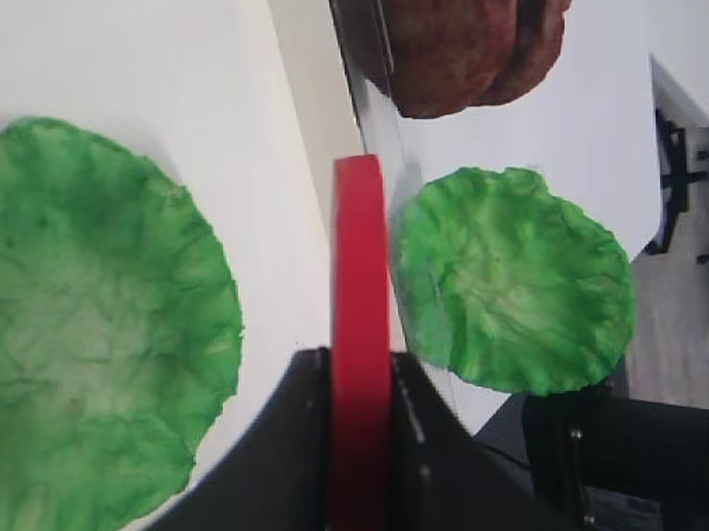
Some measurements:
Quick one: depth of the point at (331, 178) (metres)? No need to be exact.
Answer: 0.28
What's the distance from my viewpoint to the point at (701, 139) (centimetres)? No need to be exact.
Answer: 271
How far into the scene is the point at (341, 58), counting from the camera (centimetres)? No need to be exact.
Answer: 26
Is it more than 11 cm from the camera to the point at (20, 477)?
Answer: Yes
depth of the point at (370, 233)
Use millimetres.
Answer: 106
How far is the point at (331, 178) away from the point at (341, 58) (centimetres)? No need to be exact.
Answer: 5
